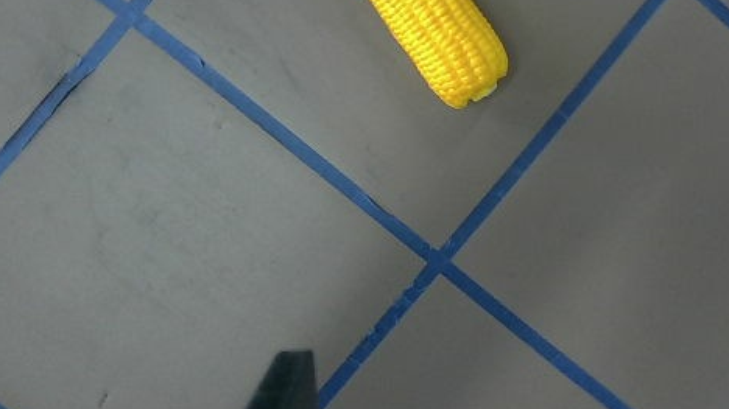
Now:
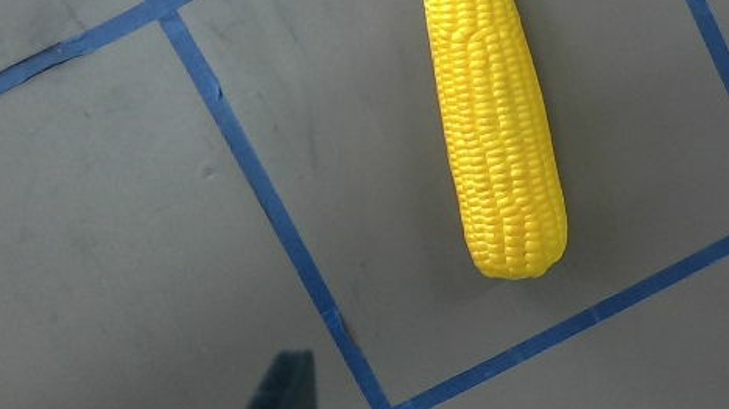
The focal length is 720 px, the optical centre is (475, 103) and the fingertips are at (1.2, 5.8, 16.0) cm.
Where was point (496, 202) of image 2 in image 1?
[434, 41]
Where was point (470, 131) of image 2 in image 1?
out of view
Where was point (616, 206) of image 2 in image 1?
[540, 23]
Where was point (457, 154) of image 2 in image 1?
[393, 22]
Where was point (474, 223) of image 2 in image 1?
[427, 66]
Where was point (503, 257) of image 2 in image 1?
[459, 80]
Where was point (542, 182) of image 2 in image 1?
[464, 12]
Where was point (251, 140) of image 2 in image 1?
[241, 88]
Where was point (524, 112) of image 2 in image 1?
out of view
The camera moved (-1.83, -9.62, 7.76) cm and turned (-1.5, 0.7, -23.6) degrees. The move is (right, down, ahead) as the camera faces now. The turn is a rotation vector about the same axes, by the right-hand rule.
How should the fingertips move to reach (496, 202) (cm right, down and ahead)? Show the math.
In image 1: (434, 41)
Lens distortion: small
Without the rotation = (434, 41) rotated by (1.5, -0.7, 23.6) degrees = (457, 9)
Shift in y = 9 - 202 = -193 px
Pixels from centre = 9 - 103 = -94 px
Depth = (focal length · move down - pixels from centre · move ahead) / shift = (720 · (-9.62) - (-94) · 7.76) / (-193) = (-6926.4 - (-729.44)) / (-193) = -6196.96 / (-193) = 32.1 cm
Right of the camera = (x - centre x) · depth / focal length = (496 - 475) · 32.1 / 720 = 0.9 cm
Down from the camera = (y - centre y) · depth / focal length = (202 - 103) · 32.1 / 720 = 4.4 cm
From the fingertips = (right, down, depth) - fingertips = (0.9, 4.4, 32.1) - (1.2, 5.8, 16.0) = (-0.3, -1.4, 16.1) cm
Between the fingers? no
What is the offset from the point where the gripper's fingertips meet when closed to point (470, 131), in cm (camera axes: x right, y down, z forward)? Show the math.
In image 1: out of view, so can't triangulate
Depth by eye ≈ 32.1 cm
Right of the camera = (x - centre x) · depth / focal length = (470 - 475) · 32.1 / 720 = -0.2 cm
Down from the camera = (y - centre y) · depth / focal length = (131 - 103) · 32.1 / 720 = 1.2 cm
From the fingertips = (right, down, depth) - fingertips = (-0.2, 1.2, 32.1) - (1.2, 5.8, 16.0) = (-1.4, -4.6, 16.1) cm
Between the fingers? no
